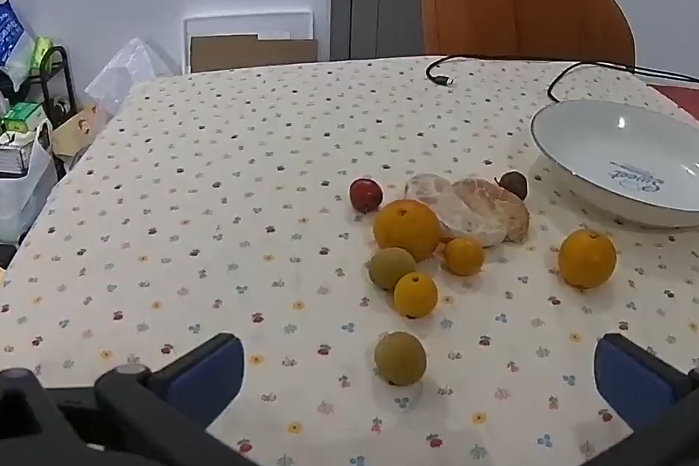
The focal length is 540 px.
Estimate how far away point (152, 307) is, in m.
0.29
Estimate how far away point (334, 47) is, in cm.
179.9
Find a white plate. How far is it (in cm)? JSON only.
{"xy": [640, 164], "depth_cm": 47.9}
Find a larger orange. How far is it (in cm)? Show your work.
Position in the image: (405, 222)
Endpoints: (376, 215), (439, 239)
Size in the image = sqrt((439 - 376)**2 + (239 - 215)**2) = 67 px
Physical size ~ 4.3 cm
Depth = focal length * physical size / size in the image = 540 * 4.3 / 67 = 34.7 cm
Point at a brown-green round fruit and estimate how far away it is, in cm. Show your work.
Position in the image: (401, 358)
Endpoints: (396, 332), (404, 386)
Size in the image = sqrt((404 - 396)**2 + (386 - 332)**2) = 55 px
Physical size ~ 2.7 cm
Depth = focal length * physical size / size in the image = 540 * 2.7 / 55 = 26.5 cm
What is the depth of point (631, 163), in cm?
47.8
